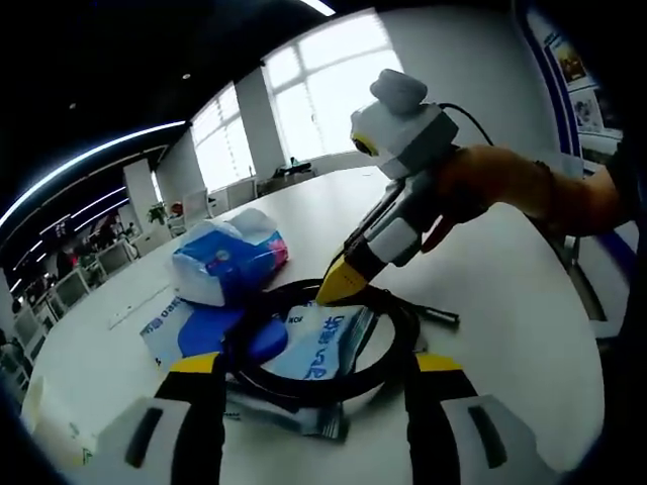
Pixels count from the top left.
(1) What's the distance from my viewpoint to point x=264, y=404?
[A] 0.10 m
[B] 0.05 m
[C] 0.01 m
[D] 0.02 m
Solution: A
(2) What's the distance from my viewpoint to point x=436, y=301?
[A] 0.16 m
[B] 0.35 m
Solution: A
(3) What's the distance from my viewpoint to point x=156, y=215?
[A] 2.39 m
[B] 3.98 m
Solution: A
